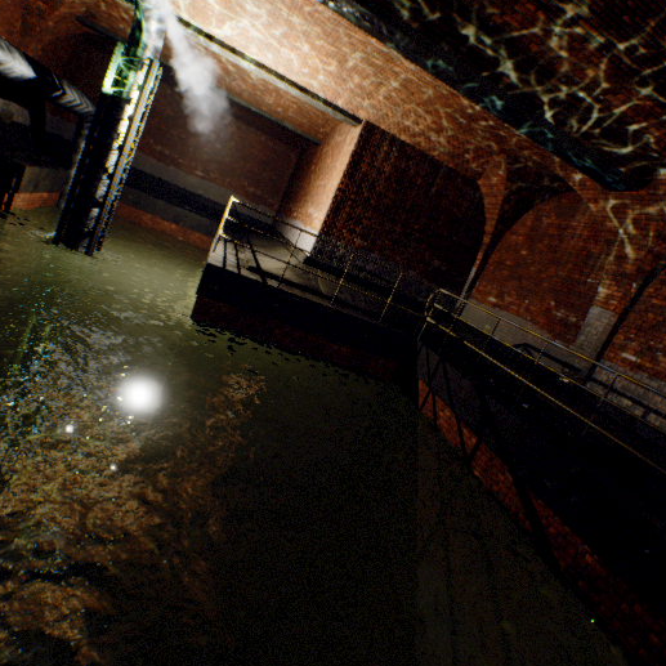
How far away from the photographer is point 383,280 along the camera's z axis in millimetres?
11606

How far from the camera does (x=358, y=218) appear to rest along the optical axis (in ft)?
35.6

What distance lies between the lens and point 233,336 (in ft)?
28.9

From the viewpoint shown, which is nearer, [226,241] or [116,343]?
[226,241]

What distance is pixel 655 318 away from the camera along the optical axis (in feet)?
23.4

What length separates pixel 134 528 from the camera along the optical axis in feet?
26.7

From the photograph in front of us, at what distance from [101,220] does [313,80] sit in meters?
5.81

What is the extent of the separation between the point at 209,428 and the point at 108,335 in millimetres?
8319

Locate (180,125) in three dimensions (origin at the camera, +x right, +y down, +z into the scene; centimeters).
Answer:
(-666, -916, 1774)

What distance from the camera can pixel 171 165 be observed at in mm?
18190

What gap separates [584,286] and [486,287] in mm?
3162

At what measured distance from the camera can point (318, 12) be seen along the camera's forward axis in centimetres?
640

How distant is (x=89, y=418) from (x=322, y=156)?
33.7 feet

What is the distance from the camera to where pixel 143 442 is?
913 cm

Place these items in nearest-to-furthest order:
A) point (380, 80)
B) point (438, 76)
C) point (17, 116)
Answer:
1. point (438, 76)
2. point (380, 80)
3. point (17, 116)

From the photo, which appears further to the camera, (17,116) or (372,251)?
(17,116)

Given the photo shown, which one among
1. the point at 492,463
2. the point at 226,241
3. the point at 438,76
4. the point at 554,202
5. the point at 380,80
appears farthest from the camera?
the point at 226,241

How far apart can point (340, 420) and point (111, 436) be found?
5224mm

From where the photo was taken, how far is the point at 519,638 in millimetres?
5515

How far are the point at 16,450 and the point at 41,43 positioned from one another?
39.3 ft

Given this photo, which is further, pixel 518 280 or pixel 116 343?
pixel 116 343

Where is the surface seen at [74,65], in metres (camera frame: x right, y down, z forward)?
(-10.01, -10.42, 15.64)

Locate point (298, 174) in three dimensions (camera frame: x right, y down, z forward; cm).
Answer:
(-149, -692, 1746)
